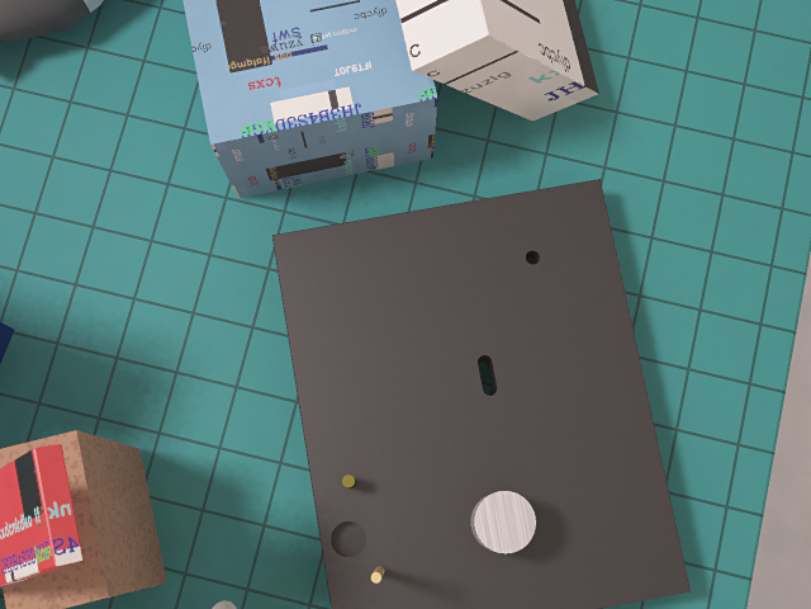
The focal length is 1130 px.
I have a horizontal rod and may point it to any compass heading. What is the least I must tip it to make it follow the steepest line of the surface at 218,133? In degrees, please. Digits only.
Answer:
0
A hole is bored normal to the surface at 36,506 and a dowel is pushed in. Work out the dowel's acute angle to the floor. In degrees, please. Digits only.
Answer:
37
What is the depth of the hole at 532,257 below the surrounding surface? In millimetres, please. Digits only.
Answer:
14
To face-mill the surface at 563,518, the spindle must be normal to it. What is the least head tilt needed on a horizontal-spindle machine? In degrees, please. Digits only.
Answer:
90
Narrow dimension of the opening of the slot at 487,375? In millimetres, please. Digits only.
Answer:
7
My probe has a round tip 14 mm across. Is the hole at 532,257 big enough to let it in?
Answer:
No
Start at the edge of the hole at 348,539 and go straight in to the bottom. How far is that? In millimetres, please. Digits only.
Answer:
7
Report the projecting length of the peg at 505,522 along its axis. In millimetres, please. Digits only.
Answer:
30
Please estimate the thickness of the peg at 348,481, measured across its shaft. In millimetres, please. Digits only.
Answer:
6
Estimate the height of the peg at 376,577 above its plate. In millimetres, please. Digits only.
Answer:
69
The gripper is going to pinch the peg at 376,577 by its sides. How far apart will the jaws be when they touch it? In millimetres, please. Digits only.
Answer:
4
